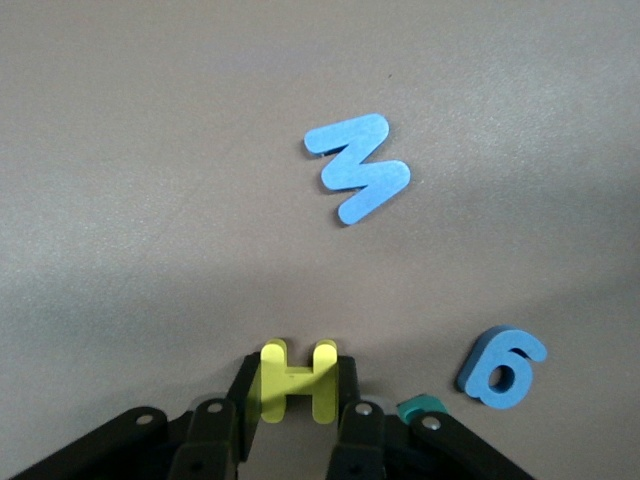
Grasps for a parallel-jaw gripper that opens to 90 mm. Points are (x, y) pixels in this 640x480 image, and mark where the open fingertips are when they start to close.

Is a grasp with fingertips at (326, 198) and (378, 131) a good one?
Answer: No

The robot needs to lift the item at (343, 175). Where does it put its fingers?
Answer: [[310, 220], [395, 109]]

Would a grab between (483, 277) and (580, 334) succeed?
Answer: No

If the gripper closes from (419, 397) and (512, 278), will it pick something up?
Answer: No

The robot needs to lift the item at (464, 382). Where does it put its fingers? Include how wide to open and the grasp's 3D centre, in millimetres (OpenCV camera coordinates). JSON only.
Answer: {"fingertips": [[450, 338], [549, 389]], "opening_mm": 47, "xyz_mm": [71, 48, 155]}

